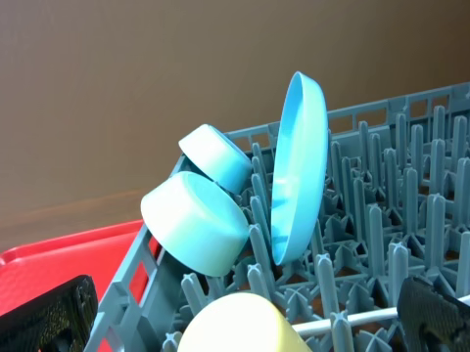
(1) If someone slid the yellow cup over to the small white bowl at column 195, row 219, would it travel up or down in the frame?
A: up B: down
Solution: A
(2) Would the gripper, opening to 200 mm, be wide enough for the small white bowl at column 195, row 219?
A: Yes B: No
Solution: A
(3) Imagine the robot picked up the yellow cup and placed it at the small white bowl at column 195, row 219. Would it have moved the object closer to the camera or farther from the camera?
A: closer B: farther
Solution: B
